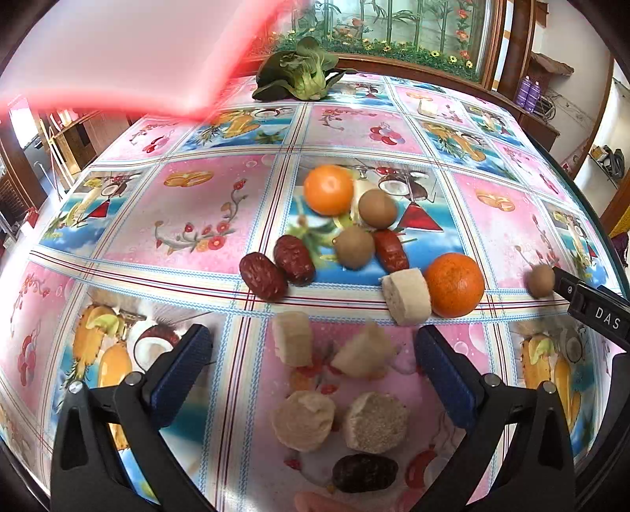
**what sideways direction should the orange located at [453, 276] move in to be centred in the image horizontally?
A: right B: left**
B

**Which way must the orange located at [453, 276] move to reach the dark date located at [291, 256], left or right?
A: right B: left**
B

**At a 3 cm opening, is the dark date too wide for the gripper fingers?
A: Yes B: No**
B

